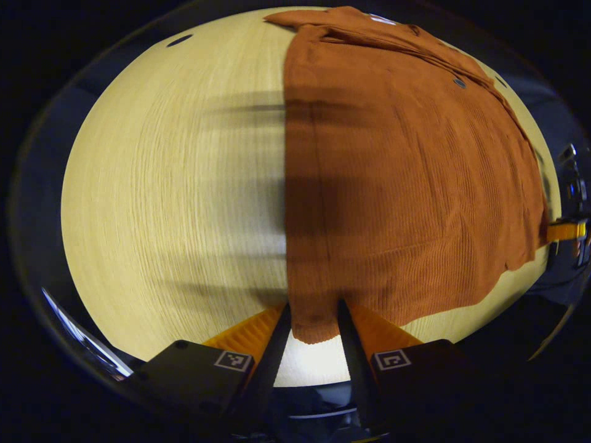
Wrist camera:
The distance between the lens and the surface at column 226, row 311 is 14.0 centimetres.
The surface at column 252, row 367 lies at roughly 5.9 centimetres from the camera.
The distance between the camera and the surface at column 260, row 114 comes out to 13.4 centimetres.
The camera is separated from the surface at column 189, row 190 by 13.6 centimetres.
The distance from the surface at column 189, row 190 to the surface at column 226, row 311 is 11.3 centimetres.
